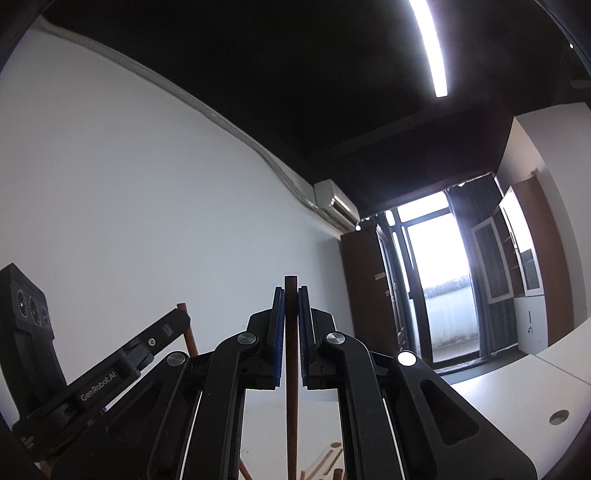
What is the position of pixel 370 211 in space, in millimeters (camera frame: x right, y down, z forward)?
(1071, -418, 3126)

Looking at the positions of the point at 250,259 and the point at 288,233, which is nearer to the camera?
the point at 250,259

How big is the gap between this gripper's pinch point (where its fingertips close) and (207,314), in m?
0.86

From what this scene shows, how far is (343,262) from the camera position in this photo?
7.803 feet

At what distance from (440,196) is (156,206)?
135.09 inches

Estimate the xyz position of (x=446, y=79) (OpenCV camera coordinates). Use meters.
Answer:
(1.057, -1.135, 1.023)

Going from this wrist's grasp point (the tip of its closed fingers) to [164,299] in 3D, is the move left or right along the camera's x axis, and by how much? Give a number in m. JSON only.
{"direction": "left", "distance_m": 0.485}

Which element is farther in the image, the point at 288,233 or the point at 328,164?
the point at 328,164

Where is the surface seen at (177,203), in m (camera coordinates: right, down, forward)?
(-0.519, -0.165, 0.893)

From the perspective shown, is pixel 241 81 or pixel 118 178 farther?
pixel 241 81

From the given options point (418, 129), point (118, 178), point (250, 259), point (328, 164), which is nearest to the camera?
point (118, 178)

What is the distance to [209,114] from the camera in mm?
1183

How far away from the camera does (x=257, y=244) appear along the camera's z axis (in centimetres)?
129.8

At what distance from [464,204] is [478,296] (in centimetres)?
125.0

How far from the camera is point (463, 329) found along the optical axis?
2.31 m

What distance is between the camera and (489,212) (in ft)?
7.19

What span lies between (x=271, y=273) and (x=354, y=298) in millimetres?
1230

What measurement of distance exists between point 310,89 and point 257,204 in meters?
1.13

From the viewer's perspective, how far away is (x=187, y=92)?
106.0cm

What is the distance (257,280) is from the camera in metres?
1.20

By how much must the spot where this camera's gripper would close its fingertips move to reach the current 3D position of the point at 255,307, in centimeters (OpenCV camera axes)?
(-20.9, 30.3, 99.2)

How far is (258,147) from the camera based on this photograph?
155.2 cm

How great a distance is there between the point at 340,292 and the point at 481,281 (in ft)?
6.37

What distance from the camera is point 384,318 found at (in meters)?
1.99

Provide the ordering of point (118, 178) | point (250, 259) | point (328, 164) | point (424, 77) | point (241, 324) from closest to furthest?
point (118, 178), point (241, 324), point (250, 259), point (424, 77), point (328, 164)

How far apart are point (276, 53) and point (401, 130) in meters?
1.60

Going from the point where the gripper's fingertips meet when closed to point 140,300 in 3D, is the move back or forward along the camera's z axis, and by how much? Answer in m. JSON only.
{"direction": "forward", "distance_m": 0.502}
